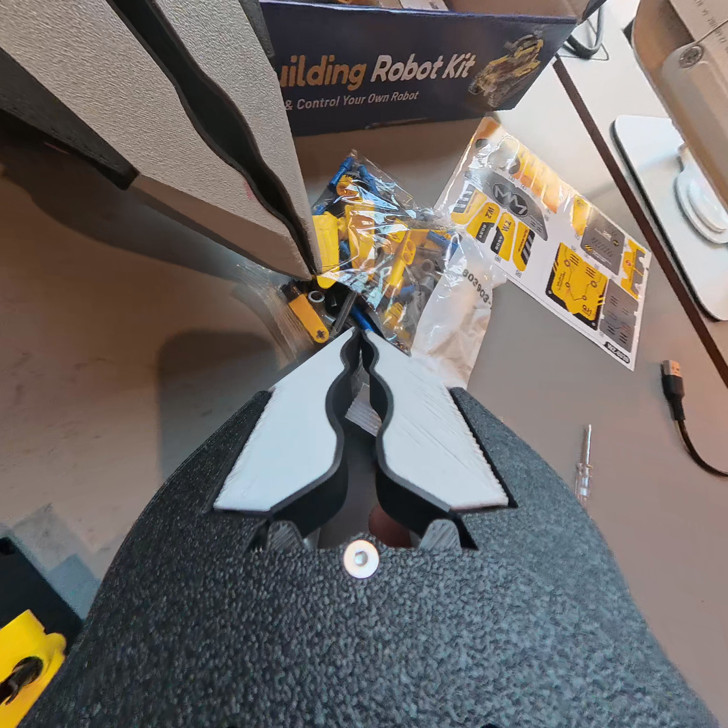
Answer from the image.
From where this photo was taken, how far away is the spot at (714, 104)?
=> Maybe 8.0in.
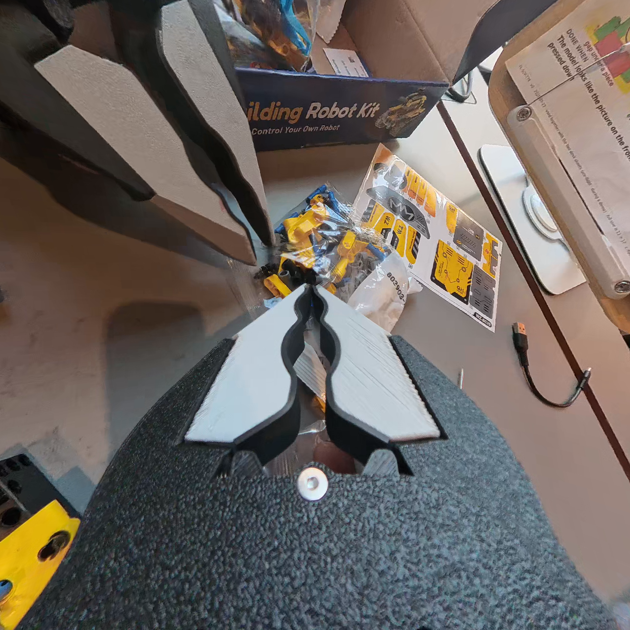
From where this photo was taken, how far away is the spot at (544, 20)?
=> Maybe 9.7in.
